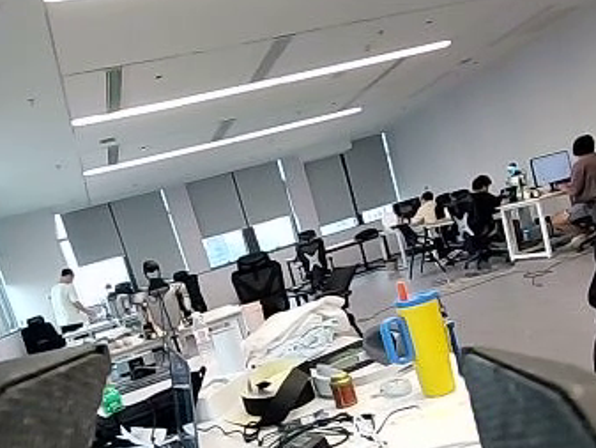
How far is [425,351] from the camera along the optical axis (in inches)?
40.92

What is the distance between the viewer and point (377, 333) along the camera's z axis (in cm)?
138.3

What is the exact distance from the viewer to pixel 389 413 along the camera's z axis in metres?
1.019

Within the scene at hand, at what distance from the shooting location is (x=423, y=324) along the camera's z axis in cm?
104.0

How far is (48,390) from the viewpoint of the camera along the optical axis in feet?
0.235

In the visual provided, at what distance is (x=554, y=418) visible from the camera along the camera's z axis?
0.214ft

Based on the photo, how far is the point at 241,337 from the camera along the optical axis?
5.572 ft

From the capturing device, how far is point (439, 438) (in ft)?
2.785

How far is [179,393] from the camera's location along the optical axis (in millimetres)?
1097

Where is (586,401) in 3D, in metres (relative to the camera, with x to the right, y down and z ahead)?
(0.035, 0.021, 0.064)
